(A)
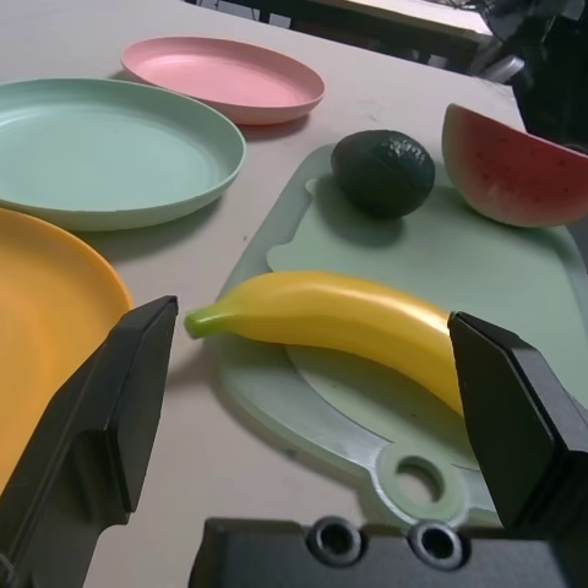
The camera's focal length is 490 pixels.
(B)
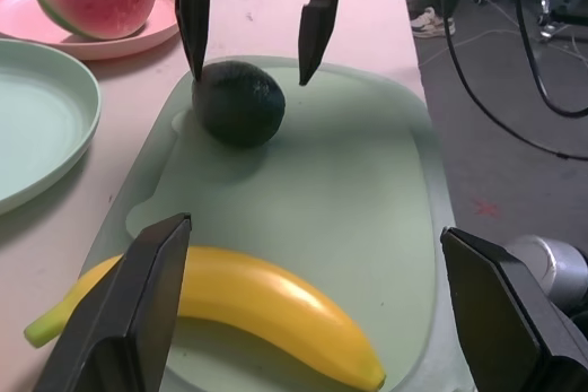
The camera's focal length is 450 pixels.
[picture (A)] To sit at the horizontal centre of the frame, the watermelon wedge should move left.
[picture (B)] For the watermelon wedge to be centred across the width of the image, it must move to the right.
